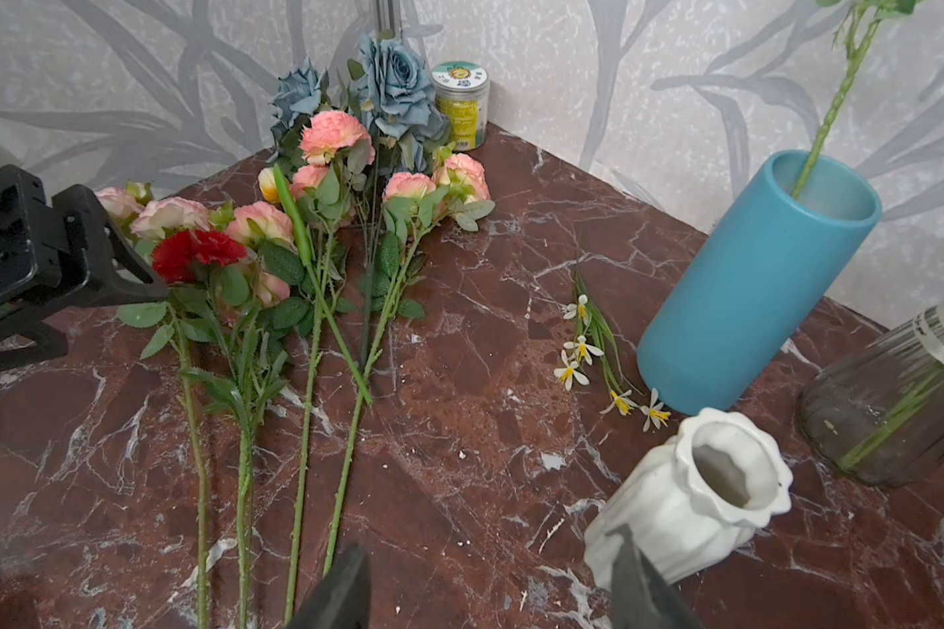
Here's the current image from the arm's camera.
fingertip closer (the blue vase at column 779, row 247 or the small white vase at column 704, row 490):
small white vase
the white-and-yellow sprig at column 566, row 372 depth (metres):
0.430
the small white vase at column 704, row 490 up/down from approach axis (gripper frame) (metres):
down by 0.068
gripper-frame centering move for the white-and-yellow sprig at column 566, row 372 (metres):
right by 0.072, down by 0.156
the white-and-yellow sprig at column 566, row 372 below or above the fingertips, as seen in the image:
above
